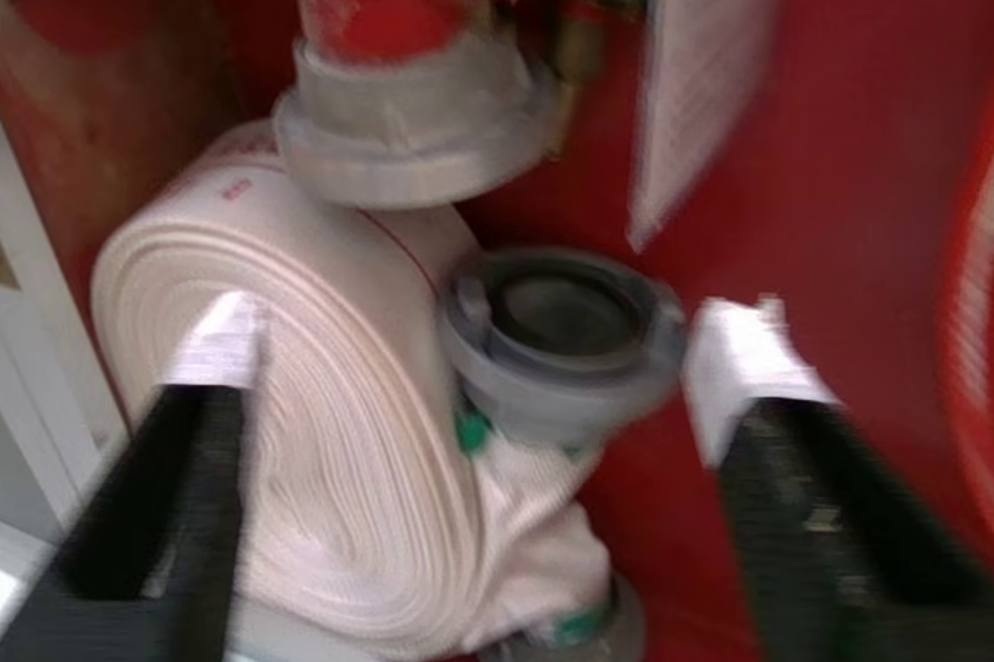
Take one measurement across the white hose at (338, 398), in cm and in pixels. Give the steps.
Real span ≈ 28.4 cm
Edges: (206, 153), (474, 648)
Span in the image = √((474 − 206)² + (648 − 153)²) = 563 px
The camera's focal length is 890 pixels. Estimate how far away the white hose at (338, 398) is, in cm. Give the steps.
Depth = focal length × real span / span in the image = 890 × 28.4 / 563 = 44.9 cm
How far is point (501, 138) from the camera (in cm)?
30.4
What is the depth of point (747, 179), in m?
0.356
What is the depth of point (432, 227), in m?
0.405
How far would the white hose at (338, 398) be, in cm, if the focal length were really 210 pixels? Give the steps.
Depth = focal length × real span / span in the image = 210 × 28.4 / 563 = 10.6 cm
